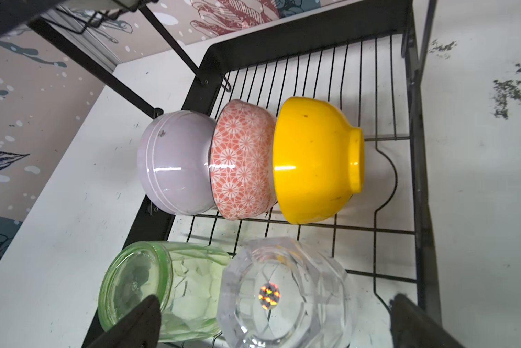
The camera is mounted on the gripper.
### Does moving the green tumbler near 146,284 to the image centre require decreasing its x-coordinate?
no

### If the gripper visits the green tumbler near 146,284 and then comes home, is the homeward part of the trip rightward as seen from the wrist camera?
yes

